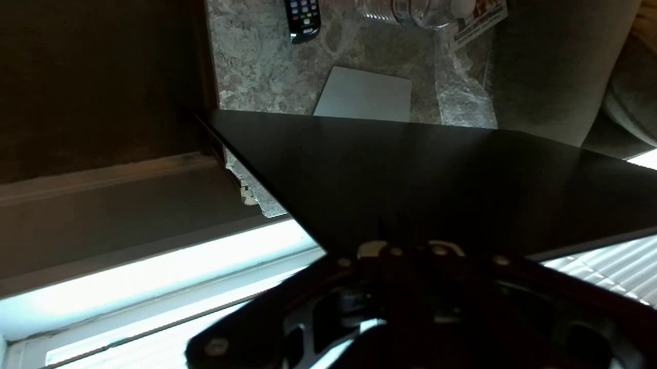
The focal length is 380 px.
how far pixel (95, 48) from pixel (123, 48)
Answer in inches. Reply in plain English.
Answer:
The distance separating pixel (95, 48) and pixel (123, 48) is roughly 2.2 inches.
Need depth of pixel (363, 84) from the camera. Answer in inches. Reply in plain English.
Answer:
Relative to the camera, pixel (363, 84) sits at a depth of 24.1 inches.
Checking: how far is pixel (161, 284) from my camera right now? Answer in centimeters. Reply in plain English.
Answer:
Pixel (161, 284) lies at roughly 65.8 centimeters from the camera.
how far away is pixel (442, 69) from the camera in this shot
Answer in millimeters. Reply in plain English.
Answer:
The range from the camera to pixel (442, 69) is 672 millimeters.
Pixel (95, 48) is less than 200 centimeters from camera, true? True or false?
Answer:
True.
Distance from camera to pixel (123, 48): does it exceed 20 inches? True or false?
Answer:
True.
